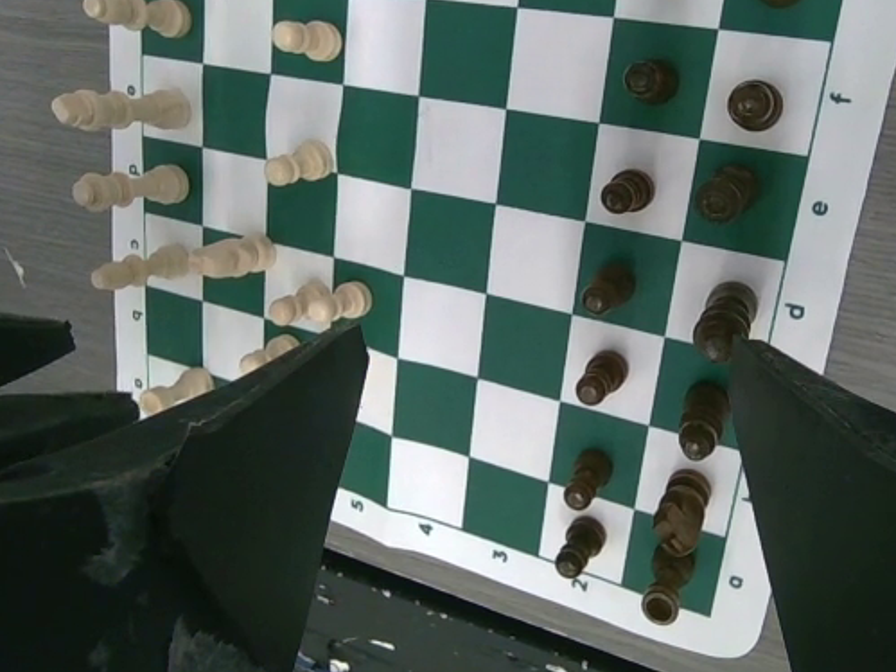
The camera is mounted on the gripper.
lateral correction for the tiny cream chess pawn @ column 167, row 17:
left
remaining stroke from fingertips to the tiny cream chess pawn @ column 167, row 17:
8 in
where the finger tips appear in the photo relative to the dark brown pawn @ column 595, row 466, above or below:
above
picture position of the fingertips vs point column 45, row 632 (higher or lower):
higher
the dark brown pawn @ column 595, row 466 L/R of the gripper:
right
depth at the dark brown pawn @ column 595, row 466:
11 in
